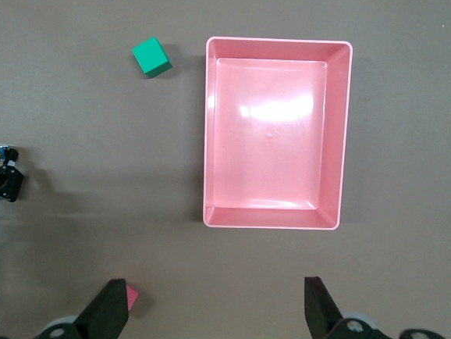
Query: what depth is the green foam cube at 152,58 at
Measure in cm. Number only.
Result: 53.7
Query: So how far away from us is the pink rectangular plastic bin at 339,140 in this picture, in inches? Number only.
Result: 21.4
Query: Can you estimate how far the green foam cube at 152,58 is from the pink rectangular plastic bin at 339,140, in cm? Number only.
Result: 36.7
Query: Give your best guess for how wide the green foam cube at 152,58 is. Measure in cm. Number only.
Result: 5.3
